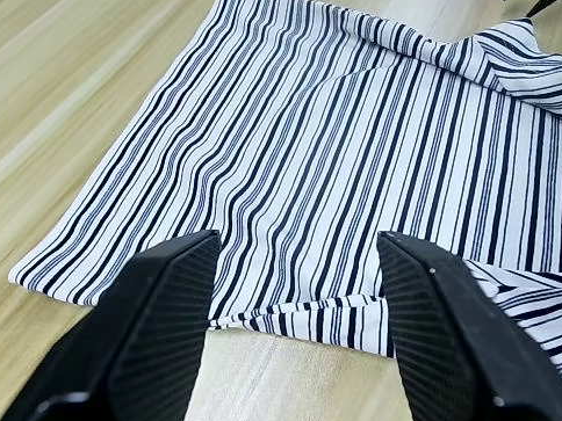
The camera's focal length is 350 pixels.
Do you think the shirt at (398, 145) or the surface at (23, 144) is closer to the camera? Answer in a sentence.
Between the shirt at (398, 145) and the surface at (23, 144), the one more in the foreground is the shirt at (398, 145).
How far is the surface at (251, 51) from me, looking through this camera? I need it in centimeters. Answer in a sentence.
The z-distance from the camera to the surface at (251, 51) is 31 cm.
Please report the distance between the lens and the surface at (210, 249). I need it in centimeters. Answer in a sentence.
The camera sees the surface at (210, 249) at a depth of 9 cm.
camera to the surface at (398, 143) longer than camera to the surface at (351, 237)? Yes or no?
yes
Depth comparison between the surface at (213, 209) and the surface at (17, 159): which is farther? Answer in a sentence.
Of the surface at (213, 209) and the surface at (17, 159), the more remote from the camera is the surface at (17, 159).
